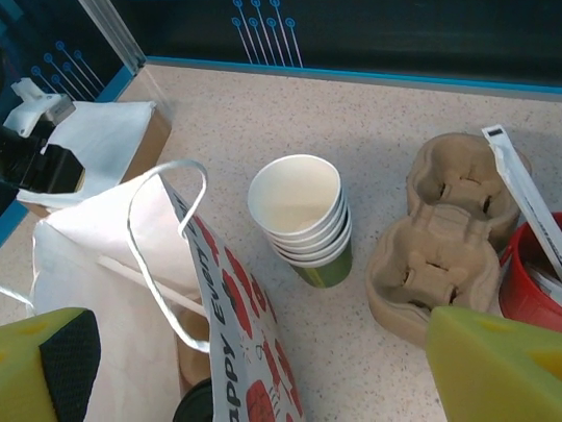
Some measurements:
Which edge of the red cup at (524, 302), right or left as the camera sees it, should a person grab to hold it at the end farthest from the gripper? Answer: right
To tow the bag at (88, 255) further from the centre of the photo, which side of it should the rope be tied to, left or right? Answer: left
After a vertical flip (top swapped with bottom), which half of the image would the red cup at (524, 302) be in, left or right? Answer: right
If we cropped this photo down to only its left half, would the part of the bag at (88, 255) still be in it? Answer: yes
